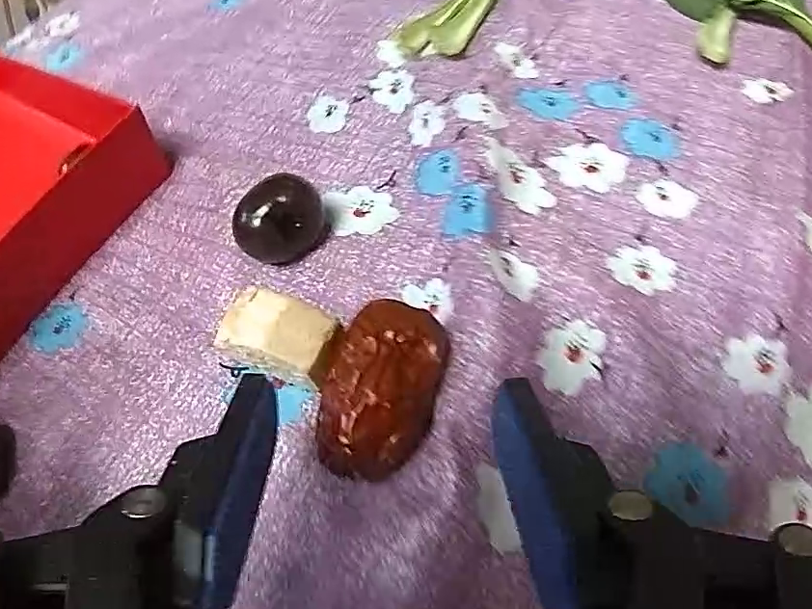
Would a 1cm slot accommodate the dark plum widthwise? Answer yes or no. No.
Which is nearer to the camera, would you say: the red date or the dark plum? red date
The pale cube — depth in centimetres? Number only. 14.0
